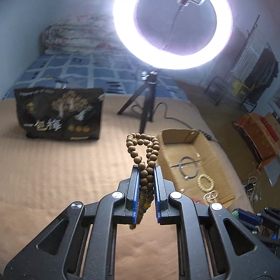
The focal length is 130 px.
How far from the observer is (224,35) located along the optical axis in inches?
7.37

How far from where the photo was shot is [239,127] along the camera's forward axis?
137.4 centimetres

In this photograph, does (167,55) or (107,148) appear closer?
(167,55)

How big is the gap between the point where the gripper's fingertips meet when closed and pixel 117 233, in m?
0.19

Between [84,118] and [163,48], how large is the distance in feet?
0.79

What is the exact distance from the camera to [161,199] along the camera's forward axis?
0.08 m

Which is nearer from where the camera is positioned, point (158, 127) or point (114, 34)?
point (158, 127)

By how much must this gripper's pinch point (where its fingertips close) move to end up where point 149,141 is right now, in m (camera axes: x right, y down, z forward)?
(0.004, -0.029, 0.008)

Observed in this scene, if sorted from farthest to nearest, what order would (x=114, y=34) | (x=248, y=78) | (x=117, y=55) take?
(x=248, y=78) > (x=117, y=55) > (x=114, y=34)

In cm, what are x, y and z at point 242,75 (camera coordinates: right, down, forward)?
(156.7, -97.6, 140.1)

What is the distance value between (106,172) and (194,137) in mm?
304

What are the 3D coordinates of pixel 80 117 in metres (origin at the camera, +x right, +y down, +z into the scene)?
(-0.143, -0.051, 0.289)

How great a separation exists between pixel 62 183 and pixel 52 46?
0.95 meters

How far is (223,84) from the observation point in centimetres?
150.9

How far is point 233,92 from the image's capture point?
64.68 inches

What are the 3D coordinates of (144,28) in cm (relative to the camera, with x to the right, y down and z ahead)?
(0.6, -22.4, 19.7)

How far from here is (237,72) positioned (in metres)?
1.34

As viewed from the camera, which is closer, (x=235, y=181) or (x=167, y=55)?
(x=167, y=55)

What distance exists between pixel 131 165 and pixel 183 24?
358 mm

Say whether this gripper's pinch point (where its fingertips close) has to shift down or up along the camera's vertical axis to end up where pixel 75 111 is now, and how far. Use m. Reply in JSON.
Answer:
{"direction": "up", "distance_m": 0.096}

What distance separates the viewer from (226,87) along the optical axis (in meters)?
1.45

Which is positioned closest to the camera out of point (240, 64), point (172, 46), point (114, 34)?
point (172, 46)

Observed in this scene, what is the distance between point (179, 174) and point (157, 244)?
0.20 m

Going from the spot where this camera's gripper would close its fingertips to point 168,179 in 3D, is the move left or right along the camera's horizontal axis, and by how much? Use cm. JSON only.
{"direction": "right", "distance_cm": 6.3}

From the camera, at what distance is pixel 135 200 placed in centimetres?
7.8

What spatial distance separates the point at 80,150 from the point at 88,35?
0.87m

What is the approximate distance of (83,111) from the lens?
284 mm
